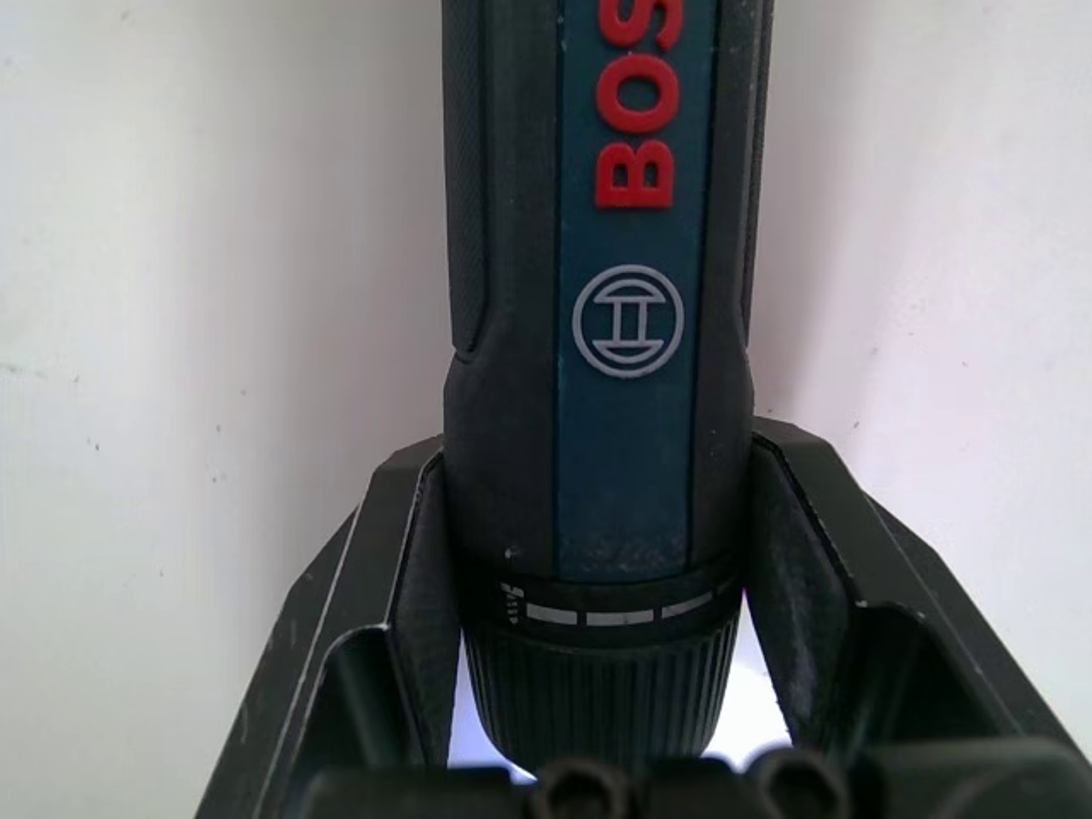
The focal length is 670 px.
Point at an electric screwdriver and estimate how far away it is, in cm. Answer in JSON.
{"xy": [604, 118], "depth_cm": 6.3}
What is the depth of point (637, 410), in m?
0.071
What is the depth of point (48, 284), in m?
0.106
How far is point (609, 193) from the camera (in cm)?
6.5
